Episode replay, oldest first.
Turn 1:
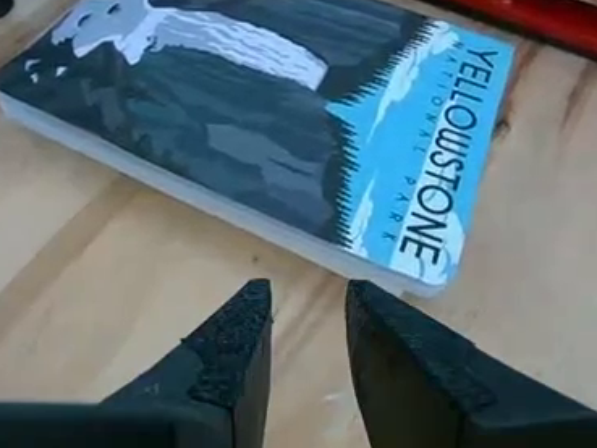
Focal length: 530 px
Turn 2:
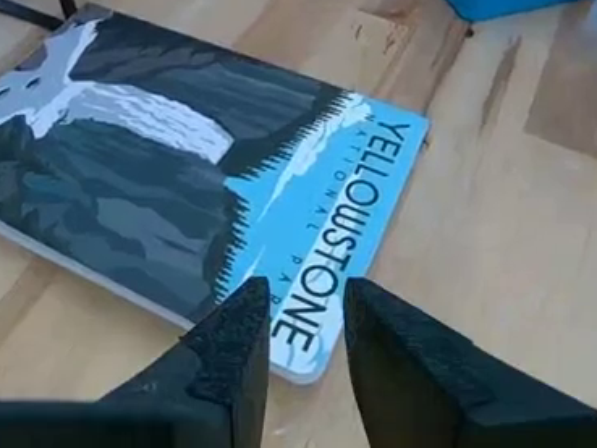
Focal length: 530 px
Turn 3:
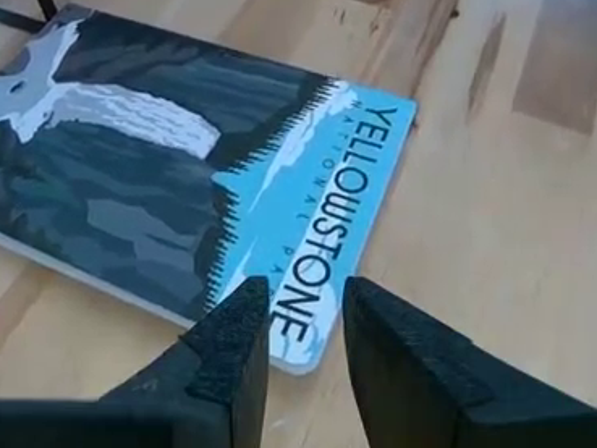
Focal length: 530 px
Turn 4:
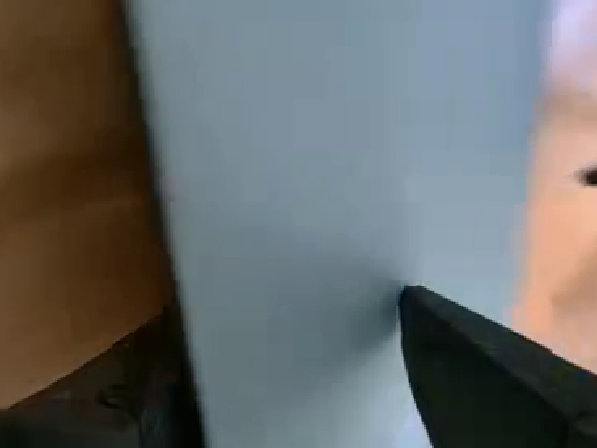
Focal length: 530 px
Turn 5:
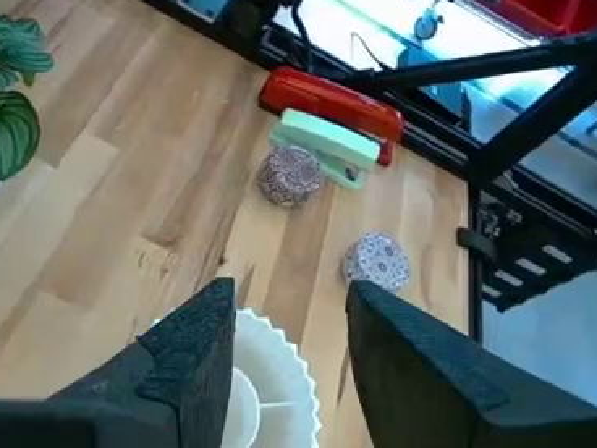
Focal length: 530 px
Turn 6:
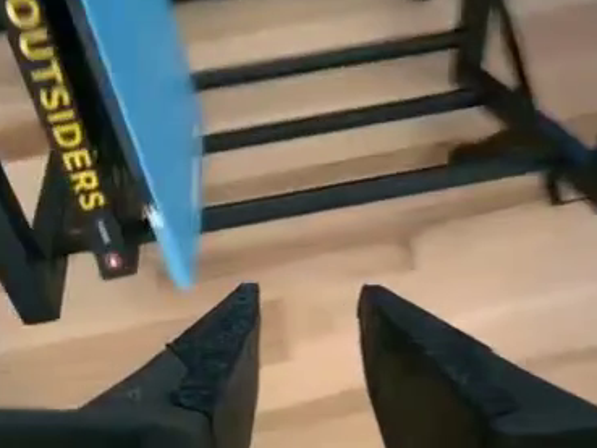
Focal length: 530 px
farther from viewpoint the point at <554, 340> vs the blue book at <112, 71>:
The point at <554, 340>.
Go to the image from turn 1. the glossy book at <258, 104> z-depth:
24.1 centimetres.
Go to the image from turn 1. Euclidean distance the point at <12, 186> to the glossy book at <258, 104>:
12.2 centimetres.
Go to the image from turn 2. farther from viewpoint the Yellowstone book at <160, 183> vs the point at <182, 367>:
The Yellowstone book at <160, 183>.
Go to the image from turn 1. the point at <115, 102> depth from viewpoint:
22.5 centimetres.
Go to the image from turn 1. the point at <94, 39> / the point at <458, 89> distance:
18.0 centimetres.
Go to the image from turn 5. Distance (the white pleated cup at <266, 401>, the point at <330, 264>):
23.9 centimetres.
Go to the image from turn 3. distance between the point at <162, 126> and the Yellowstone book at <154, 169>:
2.7 centimetres.
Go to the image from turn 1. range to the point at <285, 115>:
24.0 centimetres.
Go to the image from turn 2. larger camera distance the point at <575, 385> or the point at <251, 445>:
The point at <575, 385>.
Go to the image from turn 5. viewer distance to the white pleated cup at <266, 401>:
31.9 centimetres.
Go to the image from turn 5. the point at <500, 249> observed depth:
80.3 centimetres.
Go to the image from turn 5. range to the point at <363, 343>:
9.5 centimetres.
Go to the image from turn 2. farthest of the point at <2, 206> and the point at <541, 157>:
The point at <541, 157>.
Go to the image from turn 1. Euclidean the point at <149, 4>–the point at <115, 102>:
7.2 centimetres.
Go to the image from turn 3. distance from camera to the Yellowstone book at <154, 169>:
23.9 centimetres.
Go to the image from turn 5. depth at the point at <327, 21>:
76.4 centimetres.
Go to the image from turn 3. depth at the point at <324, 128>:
26.2 centimetres.
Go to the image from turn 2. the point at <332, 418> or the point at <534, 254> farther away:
The point at <534, 254>.
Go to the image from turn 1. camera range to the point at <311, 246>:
21.7 centimetres.
